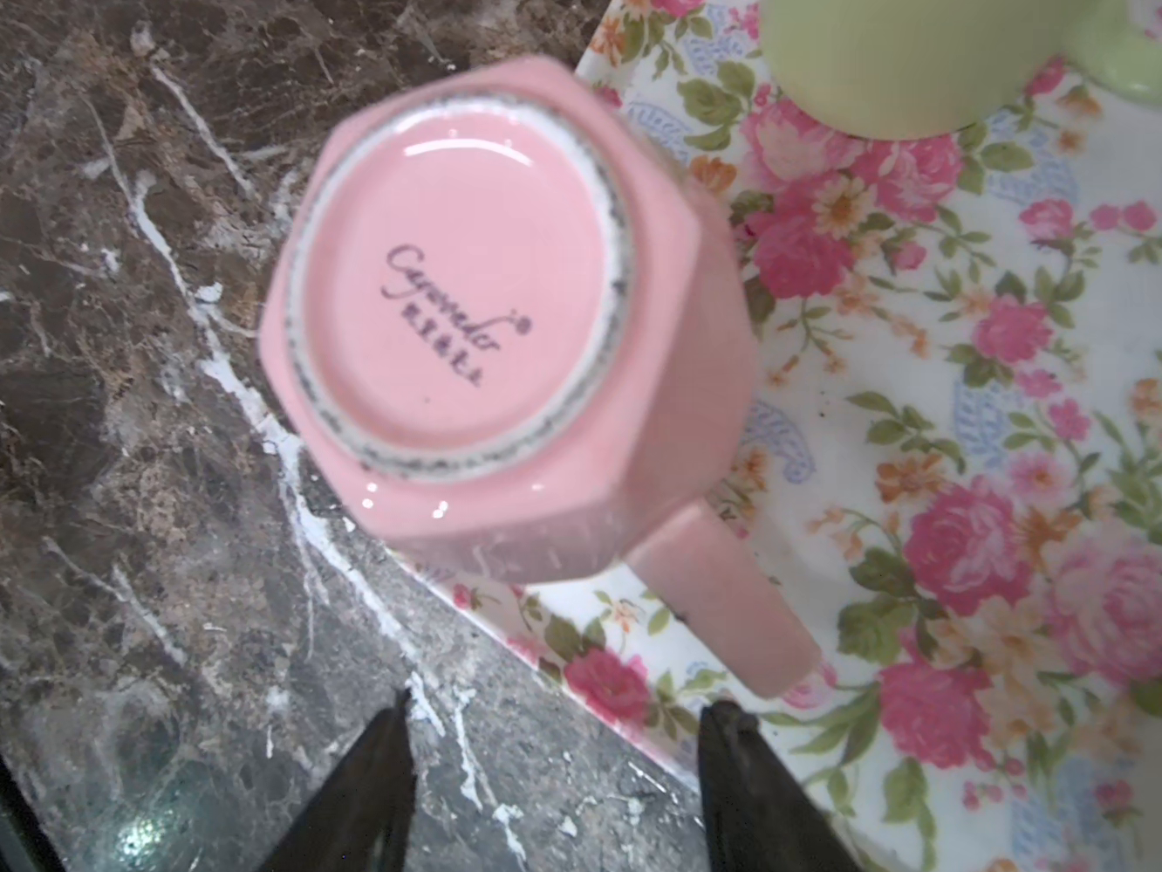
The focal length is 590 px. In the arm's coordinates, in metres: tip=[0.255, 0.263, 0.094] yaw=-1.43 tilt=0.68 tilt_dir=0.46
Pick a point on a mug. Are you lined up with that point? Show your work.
Mug: pixel (509, 343)
Going straight down, the gripper lands at: (625, 638)
Error right in the image ≈ 0.001 m
Error up in the image ≈ 0.052 m
Image right, in the arm's axes = (cos(yaw), sin(yaw)) = (cos(-1.43), sin(-1.43)) = (0.140, -0.990)
Image up, in the arm's axes = (-sin(yaw), cos(yaw)) = (0.990, 0.140)
Move = error right * image right + error up * image up = 0.001 * (0.140, -0.990) + 0.052 * (0.990, 0.140) = (0.052, 0.006) m
New position = tip + move = (0.255, 0.263) + (0.052, 0.006) = (0.307, 0.269) m
Length of the move = sqrt(0.052^2 + 0.006^2) = 0.052 m
Lined up (within 0.02 m)? 0.052 >= 0.02, so no
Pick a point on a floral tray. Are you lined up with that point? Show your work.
Floral tray: pixel (1056, 488)
Going straight down, the gripper lands at: (625, 638)
Error right in the image ≈ 0.111 m
Error up in the image ≈ 0.041 m
Image right, in the arm's axes = (cos(yaw), sin(yaw)) = (cos(-1.43), sin(-1.43)) = (0.140, -0.990)
Image up, in the arm's axes = (-sin(yaw), cos(yaw)) = (0.990, 0.140)
Move = error right * image right + error up * image up = 0.111 * (0.140, -0.990) + 0.041 * (0.990, 0.140) = (0.056, -0.104) m
New position = tip + move = (0.255, 0.263) + (0.056, -0.104) = (0.311, 0.159) m
Length of the move = sqrt(0.056^2 + (-0.104)^2) = 0.118 m
Lined up (within 0.02 m)? 0.118 >= 0.02, so no
